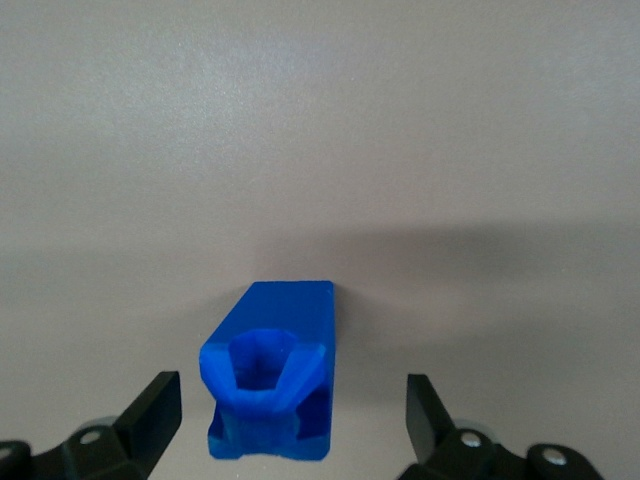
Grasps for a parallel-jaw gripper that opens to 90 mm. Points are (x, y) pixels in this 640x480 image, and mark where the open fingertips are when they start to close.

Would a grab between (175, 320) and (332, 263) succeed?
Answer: No

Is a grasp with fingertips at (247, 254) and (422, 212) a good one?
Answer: No

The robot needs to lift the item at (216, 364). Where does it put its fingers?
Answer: [[189, 373], [360, 365]]

